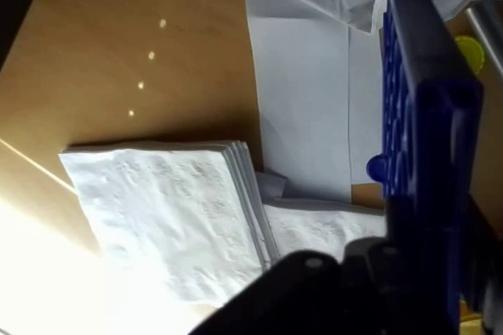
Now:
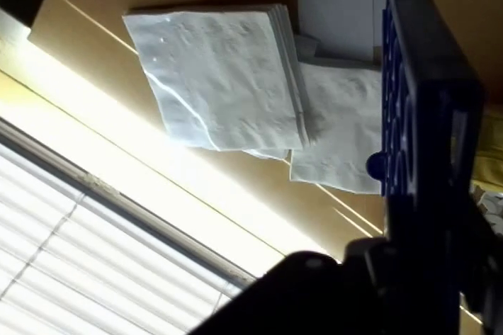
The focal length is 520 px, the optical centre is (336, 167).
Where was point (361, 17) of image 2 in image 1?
[335, 153]
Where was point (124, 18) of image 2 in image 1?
[61, 156]
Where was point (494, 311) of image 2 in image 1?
on the gripper
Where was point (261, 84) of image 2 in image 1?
[219, 229]
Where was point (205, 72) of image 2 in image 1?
[154, 216]
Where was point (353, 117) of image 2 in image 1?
hidden
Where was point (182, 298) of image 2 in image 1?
out of view
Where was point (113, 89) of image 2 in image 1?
[52, 232]
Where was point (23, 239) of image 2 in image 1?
out of view
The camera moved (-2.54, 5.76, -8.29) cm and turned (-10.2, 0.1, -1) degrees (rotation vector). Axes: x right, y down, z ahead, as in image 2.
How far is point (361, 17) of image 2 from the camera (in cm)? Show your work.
Match in image 1: (335, 153)
Lens distortion: small
Without the rotation = (335, 153) rotated by (10.2, -0.1, 1) degrees = (335, 59)
Disparity in y = 59 − 17 = 42 px
Pixels from centre = 59 − 167 = -108 px
Depth = (focal length × move down − pixels from centre × move ahead) ÷ disparity = (520 × 5.76 − (-108) × (-8.29)) ÷ 42 = (2995.2 − 895.32) ÷ 42 = 2099.88 ÷ 42 = 50.0 cm
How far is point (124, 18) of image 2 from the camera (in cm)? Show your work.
Match in image 1: (61, 156)
Lens distortion: small
Without the rotation = (61, 156) rotated by (10.2, -0.1, 1) degrees = (55, 57)
Disparity in x = 55 − 124 = -69 px
Pixels from centre = 55 − 336 = -281 px
Depth = (focal length × move right − pixels from centre × move ahead) ÷ disparity = (520 × (-2.54) − (-281) × (-8.29)) ÷ (-69) = (-1320.8 − 2329.49) ÷ (-69) = -3650.29 ÷ (-69) = 52.9 cm
